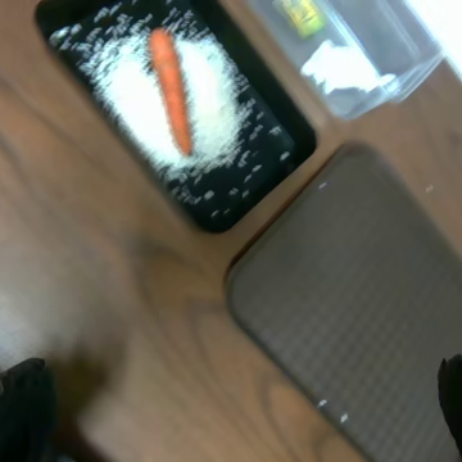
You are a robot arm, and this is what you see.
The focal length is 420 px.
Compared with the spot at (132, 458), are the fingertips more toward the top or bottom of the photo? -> top
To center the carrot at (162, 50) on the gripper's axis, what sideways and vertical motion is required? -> left: 3.3 inches; up: 2.0 inches
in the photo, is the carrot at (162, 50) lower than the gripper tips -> no
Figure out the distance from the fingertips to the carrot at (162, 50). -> ~16.1 inches
